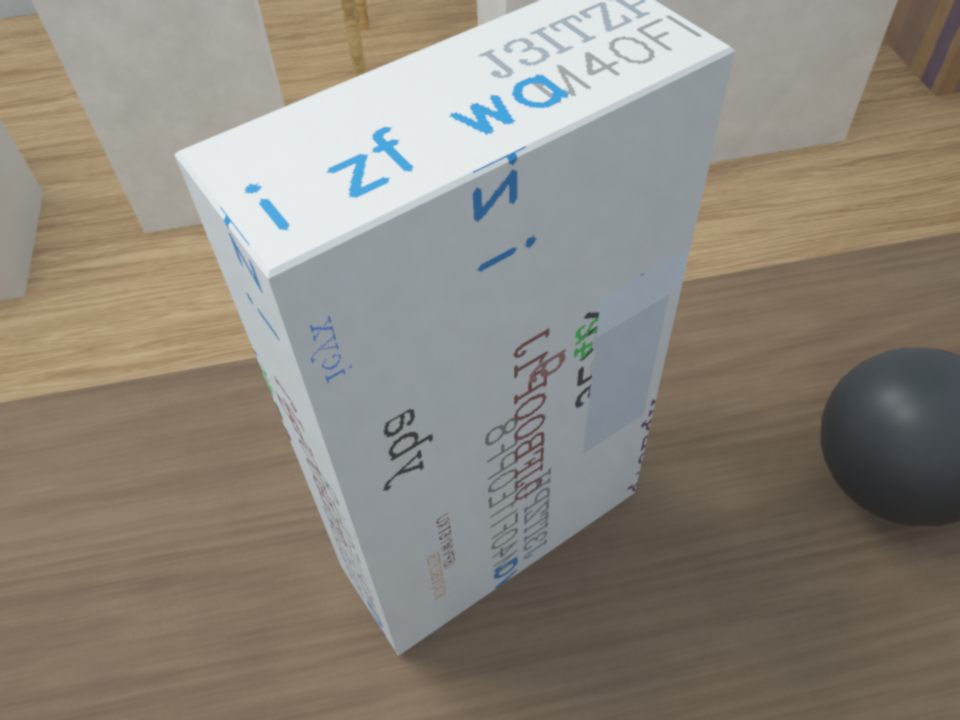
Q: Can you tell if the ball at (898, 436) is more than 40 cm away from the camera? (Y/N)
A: N
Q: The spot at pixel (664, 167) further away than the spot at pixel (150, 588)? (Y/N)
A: N
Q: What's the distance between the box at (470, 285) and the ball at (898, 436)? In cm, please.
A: 15.7
